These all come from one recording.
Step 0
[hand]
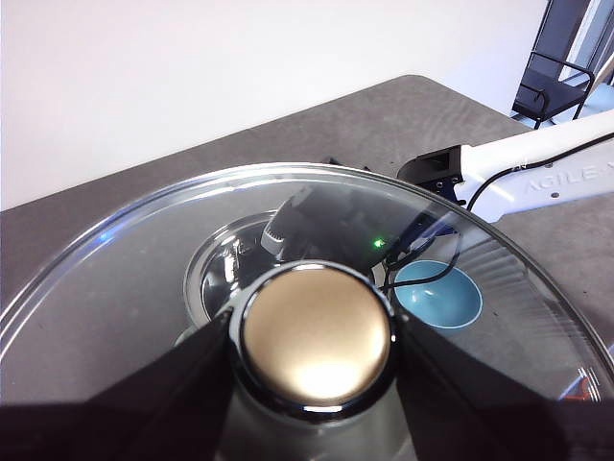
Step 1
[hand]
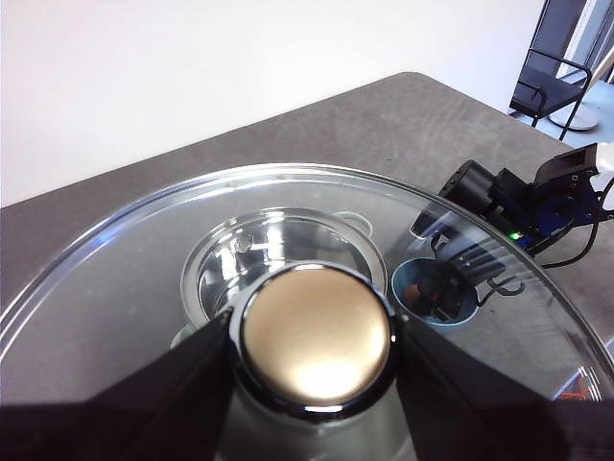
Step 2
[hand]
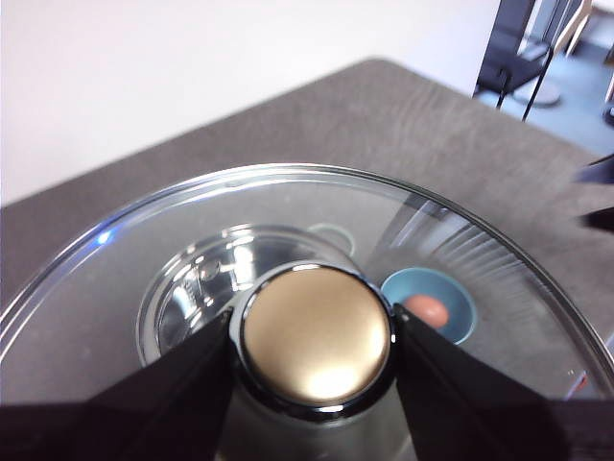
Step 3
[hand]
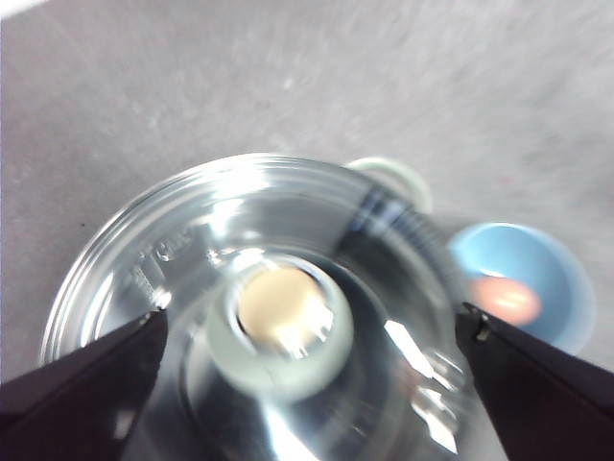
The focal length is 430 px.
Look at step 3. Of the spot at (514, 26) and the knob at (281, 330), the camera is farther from the spot at (514, 26).
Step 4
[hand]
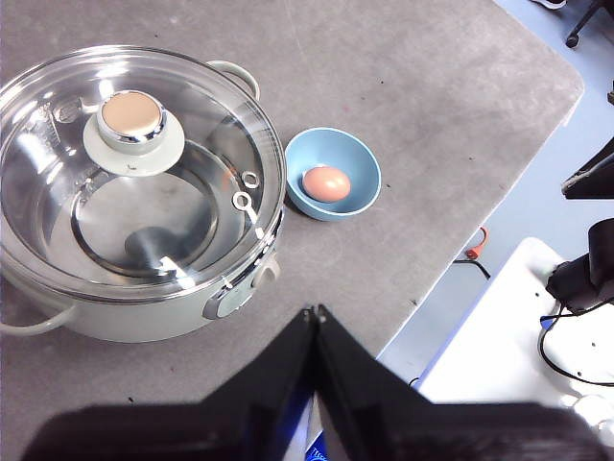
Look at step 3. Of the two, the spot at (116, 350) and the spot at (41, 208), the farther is the spot at (41, 208).
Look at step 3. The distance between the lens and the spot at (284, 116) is 49.2 centimeters.
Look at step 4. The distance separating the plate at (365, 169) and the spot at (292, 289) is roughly 17.2 centimeters.
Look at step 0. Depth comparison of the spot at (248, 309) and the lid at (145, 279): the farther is the lid at (145, 279).
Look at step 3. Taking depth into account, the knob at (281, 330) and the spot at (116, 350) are 9.7 centimeters apart.
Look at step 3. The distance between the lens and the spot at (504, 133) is 51.2 centimeters.
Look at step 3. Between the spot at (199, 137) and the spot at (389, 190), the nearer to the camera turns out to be the spot at (389, 190).
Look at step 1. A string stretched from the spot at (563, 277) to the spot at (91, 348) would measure 70.1 centimeters.
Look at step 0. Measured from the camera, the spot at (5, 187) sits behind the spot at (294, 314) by 65.6 centimeters.
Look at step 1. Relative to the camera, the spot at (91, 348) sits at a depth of 19.5 centimeters.
